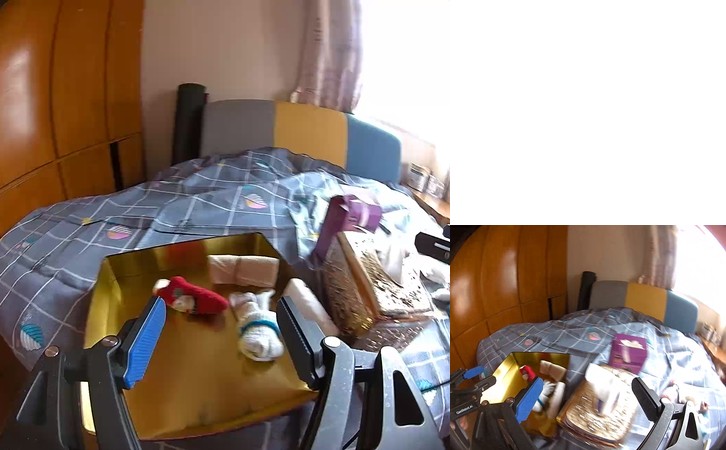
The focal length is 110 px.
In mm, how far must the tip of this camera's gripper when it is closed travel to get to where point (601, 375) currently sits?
39

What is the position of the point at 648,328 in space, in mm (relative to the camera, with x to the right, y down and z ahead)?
(417, -113, 624)

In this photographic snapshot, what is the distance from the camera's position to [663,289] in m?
0.687

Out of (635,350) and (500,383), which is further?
(500,383)

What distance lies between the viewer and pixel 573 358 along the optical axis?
426mm

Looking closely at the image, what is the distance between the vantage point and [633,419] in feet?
0.430

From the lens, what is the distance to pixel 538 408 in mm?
210

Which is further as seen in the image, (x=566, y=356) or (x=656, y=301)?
(x=656, y=301)

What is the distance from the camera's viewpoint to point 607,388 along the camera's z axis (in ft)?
0.493

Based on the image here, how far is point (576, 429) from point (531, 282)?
3.998 feet

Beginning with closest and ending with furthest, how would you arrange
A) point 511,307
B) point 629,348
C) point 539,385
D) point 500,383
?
point 539,385 → point 629,348 → point 500,383 → point 511,307

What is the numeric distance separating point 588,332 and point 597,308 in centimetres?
55.6

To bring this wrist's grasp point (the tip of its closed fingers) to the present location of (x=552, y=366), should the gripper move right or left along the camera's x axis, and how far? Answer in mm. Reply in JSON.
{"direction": "left", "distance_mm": 111}

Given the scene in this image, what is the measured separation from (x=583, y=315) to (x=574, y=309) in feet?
2.715

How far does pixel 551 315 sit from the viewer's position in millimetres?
1266

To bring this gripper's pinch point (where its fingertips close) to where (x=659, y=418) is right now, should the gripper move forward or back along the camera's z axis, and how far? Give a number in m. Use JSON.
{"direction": "back", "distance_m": 0.085}

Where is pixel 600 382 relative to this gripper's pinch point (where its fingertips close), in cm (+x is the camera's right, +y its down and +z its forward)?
(1.8, 1.8, 2.4)

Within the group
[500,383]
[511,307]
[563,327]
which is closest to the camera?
[500,383]

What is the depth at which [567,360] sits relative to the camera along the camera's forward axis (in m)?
0.375

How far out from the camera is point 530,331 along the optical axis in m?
0.656

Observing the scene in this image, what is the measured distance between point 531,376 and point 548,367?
0.065 meters

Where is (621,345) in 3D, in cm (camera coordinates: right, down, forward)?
(8.5, 0.0, 25.7)

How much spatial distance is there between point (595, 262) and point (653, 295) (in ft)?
2.682

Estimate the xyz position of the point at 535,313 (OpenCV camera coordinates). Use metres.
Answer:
(-0.585, -0.357, 1.052)

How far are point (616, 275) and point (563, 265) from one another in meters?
0.748

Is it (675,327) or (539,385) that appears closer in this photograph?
(539,385)

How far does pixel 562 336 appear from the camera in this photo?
0.553 meters
